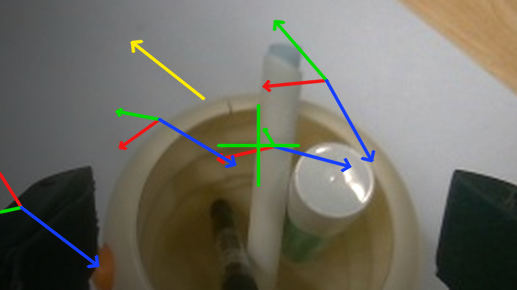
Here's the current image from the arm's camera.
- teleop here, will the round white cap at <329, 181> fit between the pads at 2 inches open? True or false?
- True
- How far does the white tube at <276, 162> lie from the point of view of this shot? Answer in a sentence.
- The distance between the lens and the white tube at <276, 162> is 5.7 inches.
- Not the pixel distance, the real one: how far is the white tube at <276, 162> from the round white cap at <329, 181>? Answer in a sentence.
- The white tube at <276, 162> and the round white cap at <329, 181> are 0.7 inches apart.
